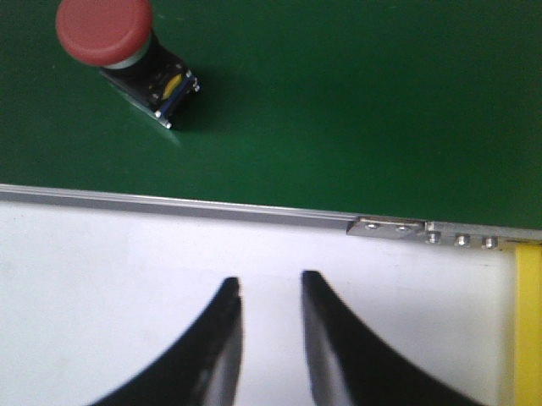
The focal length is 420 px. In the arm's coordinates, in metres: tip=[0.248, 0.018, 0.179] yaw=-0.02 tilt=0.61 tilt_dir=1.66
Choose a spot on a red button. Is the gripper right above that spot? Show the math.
Red button: pixel (100, 31)
Where the gripper would land: (297, 302)
Offset right in the picture: about -0.066 m
Offset up in the picture: about 0.103 m
Picture right, in the arm's axes = (cos(yaw), sin(yaw)) = (cos(-0.02), sin(-0.02)) = (1.000, -0.020)
Picture up, in the arm's axes = (-sin(yaw), cos(yaw)) = (0.020, 1.000)
Move = offset right * picture right + offset up * picture up = -0.066 * (1.000, -0.020) + 0.103 * (0.020, 1.000) = (-0.064, 0.104) m
New position = tip + move = (0.248, 0.018) + (-0.064, 0.104) = (0.184, 0.122) m
Distance to move = sqrt((-0.064)^2 + 0.104^2) = 0.122 m
Lined up (within 0.02 m)? 0.122 >= 0.02, so no
